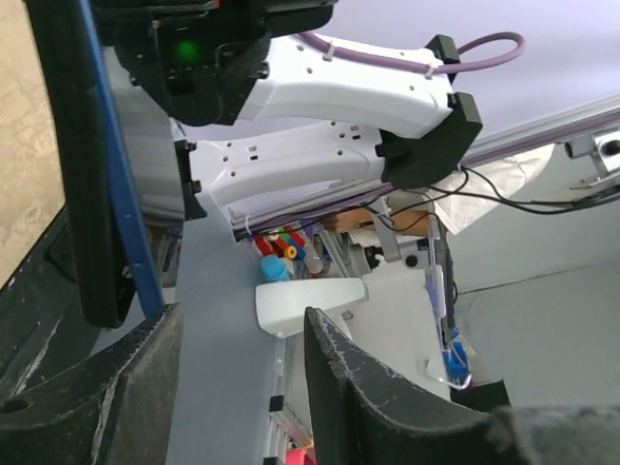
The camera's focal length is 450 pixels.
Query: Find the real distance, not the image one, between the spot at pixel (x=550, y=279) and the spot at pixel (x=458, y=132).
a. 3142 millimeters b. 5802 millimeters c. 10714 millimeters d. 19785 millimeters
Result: a.
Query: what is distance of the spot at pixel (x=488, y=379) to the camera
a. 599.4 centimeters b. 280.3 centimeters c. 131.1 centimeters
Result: b.
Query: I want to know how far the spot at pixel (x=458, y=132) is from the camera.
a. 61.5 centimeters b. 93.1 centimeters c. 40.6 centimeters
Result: c.
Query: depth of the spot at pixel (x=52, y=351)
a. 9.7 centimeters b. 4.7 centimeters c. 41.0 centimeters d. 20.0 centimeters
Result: c.
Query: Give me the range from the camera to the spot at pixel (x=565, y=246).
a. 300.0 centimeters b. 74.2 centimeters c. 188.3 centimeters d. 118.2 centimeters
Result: a.
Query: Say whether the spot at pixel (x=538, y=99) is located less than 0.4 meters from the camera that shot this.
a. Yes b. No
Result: b.
